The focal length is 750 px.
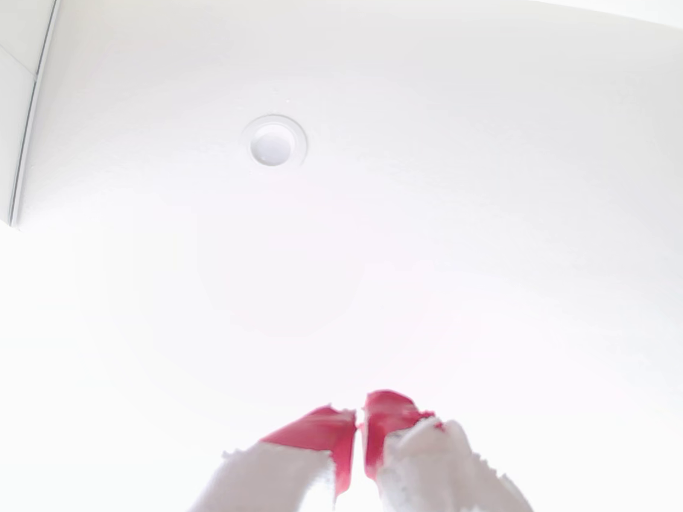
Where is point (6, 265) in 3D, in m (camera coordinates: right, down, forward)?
(-0.282, 0.008, 0.580)

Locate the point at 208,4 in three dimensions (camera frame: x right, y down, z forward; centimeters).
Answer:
(-11.9, -23.1, 63.9)

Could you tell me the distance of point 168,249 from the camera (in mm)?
586

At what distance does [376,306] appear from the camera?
1.903ft

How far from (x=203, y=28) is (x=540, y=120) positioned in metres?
0.309

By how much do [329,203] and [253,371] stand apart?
5.75 inches

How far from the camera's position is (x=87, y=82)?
61.9 cm

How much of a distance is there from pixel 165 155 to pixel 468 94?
0.263m

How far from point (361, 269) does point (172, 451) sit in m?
0.206

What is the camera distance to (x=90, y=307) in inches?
22.61

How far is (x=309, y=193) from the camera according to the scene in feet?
1.966

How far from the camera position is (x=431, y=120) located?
24.26 inches

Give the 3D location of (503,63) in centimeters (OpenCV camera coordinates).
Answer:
(14.6, -17.3, 63.2)

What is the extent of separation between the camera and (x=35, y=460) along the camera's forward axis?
54.5 cm

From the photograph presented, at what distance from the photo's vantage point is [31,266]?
58.1cm

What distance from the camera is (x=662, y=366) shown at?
575mm

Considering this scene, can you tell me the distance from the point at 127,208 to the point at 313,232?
154mm

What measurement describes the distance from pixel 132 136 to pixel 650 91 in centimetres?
47.5
